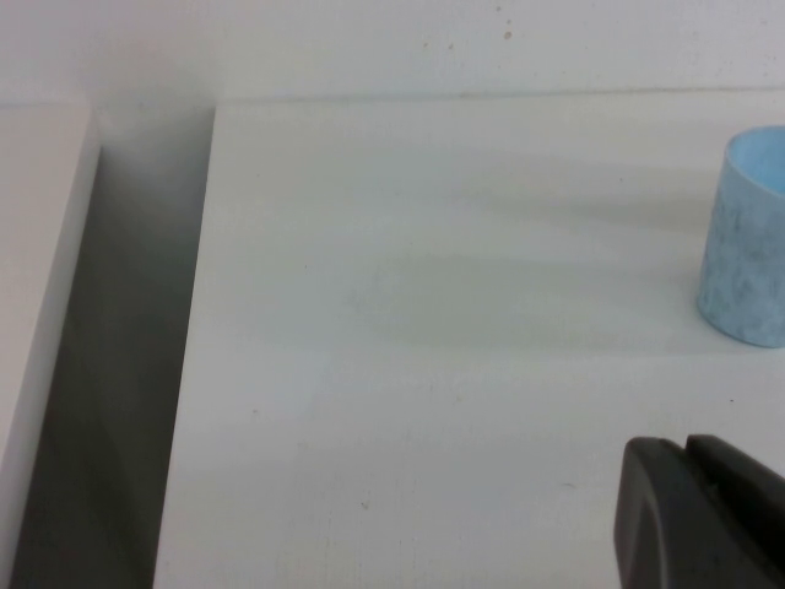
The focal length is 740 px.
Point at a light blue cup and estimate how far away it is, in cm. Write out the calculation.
Position in the image: (742, 275)
Edge pixels: (741, 134), (741, 340)
Size in the image = 340 - 134 = 206 px
True size ≈ 10.0 cm
Depth = focal length × true size / size in the image = 740 × 10.0 / 206 = 35.9 cm
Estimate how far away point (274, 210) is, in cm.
46.3
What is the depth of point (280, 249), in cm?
43.0
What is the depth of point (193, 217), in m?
0.665
